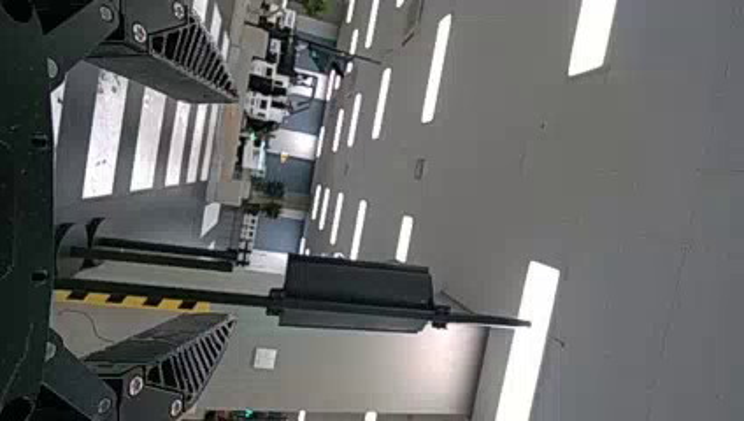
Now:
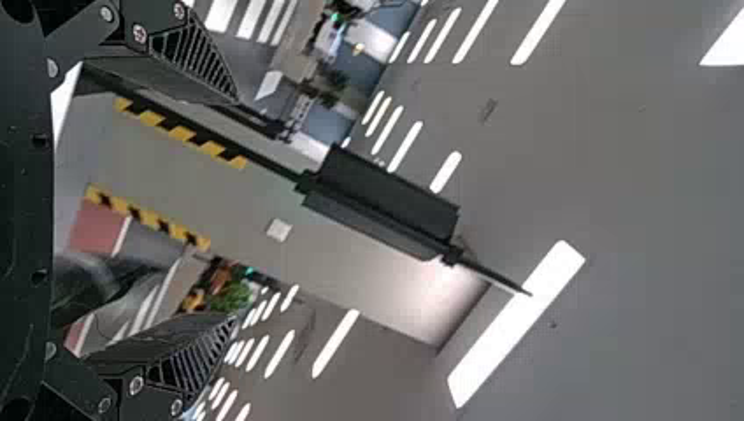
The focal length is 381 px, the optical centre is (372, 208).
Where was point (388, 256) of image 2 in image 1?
[381, 343]
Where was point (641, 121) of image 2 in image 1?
[547, 135]
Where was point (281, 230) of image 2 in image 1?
[267, 358]
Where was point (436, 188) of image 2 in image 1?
[401, 257]
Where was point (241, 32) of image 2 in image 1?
[169, 180]
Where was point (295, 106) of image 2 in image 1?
[242, 226]
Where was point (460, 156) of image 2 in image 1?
[411, 219]
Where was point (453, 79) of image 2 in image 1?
[379, 153]
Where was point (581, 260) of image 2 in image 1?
[557, 273]
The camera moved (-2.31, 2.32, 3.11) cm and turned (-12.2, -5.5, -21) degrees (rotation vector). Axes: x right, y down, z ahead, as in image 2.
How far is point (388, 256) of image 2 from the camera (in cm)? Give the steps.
Match in image 1: (381, 343)
Lens distortion: small
With the camera's turn undone = (381, 343) rotated by (12.2, 5.5, 21) degrees = (383, 260)
Parallax in x = 383 - 388 = -5 px, too small to triangulate
Depth ~ 258.6 cm
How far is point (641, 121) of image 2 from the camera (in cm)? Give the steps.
Match in image 1: (547, 135)
Lens distortion: small
With the camera's turn undone = (547, 135) rotated by (12.2, 5.5, 21) degrees = (635, 126)
Parallax in x = 635 - 641 = -6 px, too small to triangulate
Depth ~ 218.9 cm
